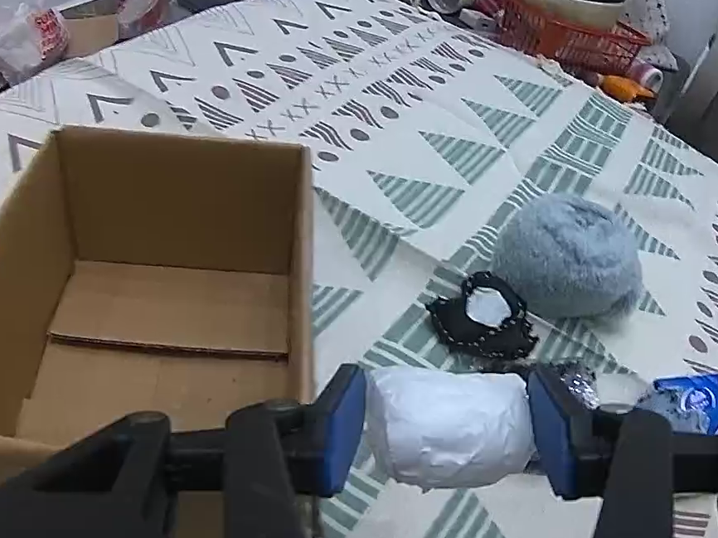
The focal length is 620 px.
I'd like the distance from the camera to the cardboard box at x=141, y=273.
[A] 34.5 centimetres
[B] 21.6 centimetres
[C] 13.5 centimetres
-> A
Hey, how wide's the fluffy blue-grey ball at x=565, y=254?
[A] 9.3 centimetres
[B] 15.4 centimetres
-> A
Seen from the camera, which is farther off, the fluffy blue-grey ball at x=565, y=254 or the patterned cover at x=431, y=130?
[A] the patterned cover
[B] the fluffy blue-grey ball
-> A
